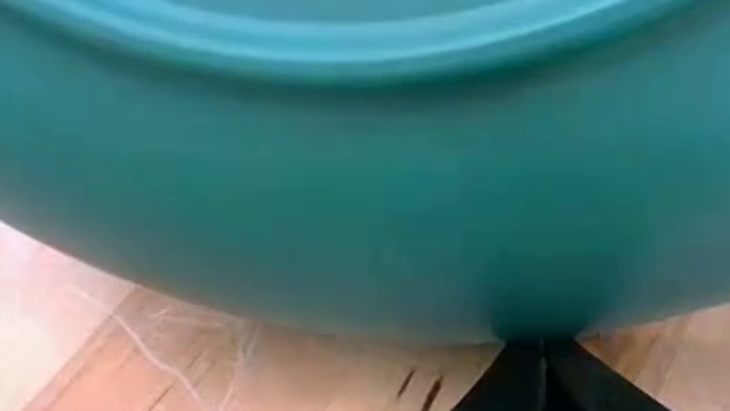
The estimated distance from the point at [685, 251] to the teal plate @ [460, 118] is 3 cm.
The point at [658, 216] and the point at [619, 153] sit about 1 cm from each other.
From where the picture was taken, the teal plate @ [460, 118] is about 7 cm away.
